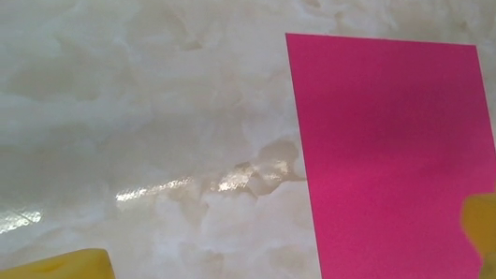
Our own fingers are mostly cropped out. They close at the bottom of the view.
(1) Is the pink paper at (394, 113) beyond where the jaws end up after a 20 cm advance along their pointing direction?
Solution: Nope
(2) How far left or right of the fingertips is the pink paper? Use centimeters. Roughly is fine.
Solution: 7 cm right
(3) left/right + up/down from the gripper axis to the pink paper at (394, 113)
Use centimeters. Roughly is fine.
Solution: 7 cm right, 3 cm down
